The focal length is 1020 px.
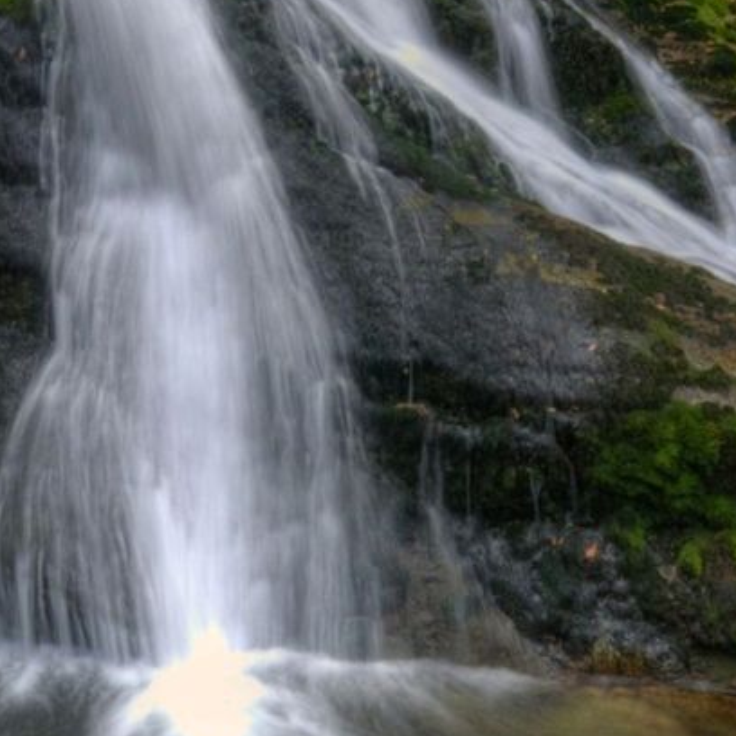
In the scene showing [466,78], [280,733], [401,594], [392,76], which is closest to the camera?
[280,733]

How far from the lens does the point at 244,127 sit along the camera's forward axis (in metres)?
6.86

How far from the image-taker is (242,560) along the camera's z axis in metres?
5.95

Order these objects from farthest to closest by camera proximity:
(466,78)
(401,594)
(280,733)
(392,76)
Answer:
1. (466,78)
2. (392,76)
3. (401,594)
4. (280,733)

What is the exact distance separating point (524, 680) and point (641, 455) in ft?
4.73

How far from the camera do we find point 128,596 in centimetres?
575

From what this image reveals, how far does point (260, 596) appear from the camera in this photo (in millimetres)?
5880

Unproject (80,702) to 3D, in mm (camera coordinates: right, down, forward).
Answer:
(-1459, 1695, 5179)

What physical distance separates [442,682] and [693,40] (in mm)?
7898

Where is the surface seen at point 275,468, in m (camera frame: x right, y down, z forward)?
(-0.56, 0.60, 6.12)

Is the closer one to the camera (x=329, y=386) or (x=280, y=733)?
(x=280, y=733)

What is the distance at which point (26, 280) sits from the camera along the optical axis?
20.4ft

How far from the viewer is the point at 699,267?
23.7 feet

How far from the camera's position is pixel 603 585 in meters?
5.77

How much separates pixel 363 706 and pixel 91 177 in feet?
12.1

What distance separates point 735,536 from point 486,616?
145cm

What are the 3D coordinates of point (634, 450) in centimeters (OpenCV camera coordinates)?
(153, 47, 594)

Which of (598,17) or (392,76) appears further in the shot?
(598,17)

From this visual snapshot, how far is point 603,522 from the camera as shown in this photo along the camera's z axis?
5.95 meters

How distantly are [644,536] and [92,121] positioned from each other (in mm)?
4329

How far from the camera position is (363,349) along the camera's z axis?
6251 mm

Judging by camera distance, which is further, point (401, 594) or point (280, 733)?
point (401, 594)

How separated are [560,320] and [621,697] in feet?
7.14
